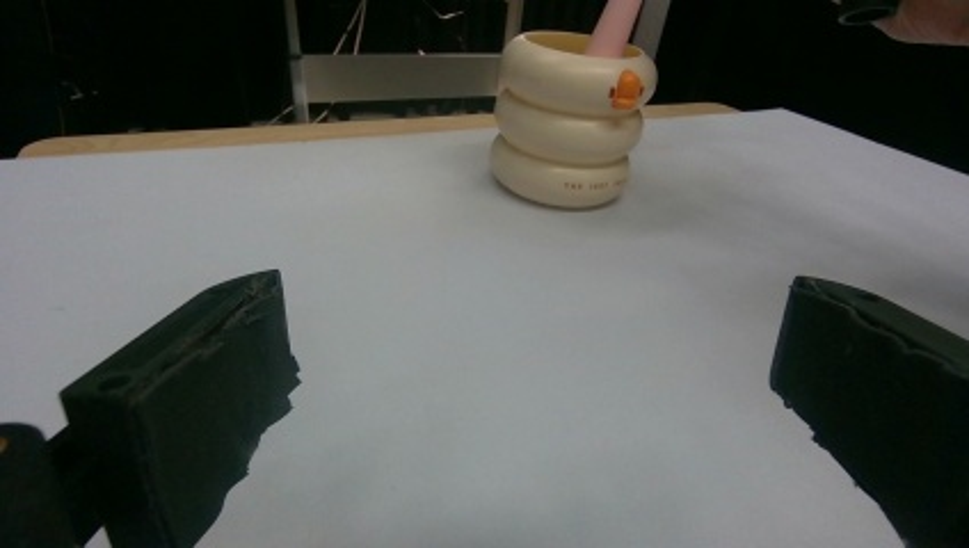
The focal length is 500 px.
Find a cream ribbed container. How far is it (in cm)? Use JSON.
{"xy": [574, 97], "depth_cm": 29.6}
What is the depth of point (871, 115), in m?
0.915
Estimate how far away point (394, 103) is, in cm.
184.9
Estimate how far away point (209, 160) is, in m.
0.354
